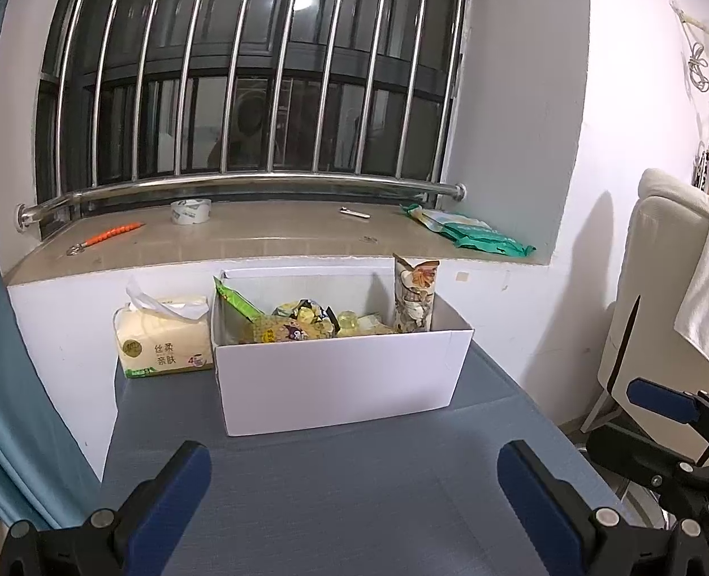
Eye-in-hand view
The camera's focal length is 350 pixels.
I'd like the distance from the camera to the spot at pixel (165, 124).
around 76.7 cm
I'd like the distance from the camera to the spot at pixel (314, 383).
around 34.3 cm
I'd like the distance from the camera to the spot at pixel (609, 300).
around 93.3 cm
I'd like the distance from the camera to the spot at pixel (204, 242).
around 59.8 cm
